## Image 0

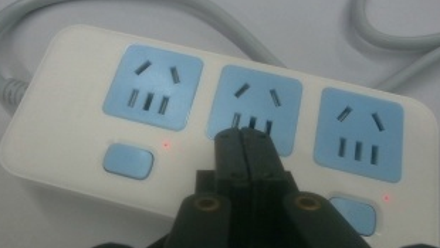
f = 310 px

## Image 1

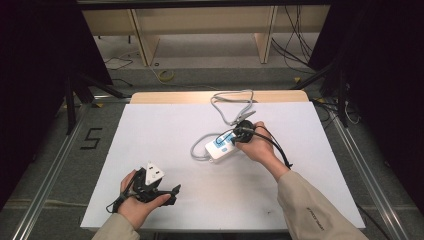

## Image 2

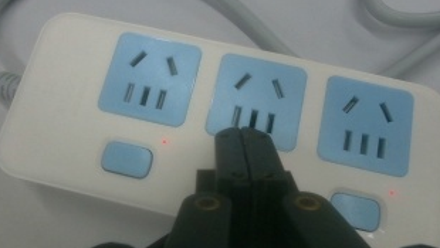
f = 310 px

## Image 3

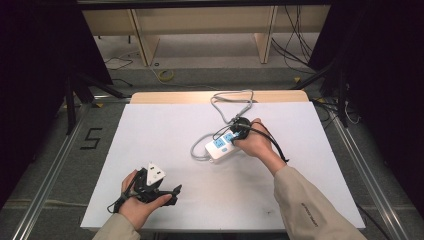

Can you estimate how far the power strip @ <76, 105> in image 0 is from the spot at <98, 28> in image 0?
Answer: 37 mm.
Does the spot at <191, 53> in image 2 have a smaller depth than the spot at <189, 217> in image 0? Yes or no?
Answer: No.
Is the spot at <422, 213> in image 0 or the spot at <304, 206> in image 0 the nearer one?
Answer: The spot at <304, 206> in image 0.
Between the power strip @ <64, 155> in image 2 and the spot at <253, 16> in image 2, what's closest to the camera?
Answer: The power strip @ <64, 155> in image 2.
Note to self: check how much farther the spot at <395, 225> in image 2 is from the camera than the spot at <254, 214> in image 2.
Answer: 33 mm.
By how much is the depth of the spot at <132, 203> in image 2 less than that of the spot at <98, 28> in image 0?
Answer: 27 mm.
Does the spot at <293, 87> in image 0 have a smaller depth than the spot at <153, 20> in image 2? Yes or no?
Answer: Yes.
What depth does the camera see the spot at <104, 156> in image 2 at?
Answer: 112 mm.
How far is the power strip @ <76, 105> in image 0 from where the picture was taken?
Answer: 121 mm.
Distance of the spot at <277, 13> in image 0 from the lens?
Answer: 180 mm.
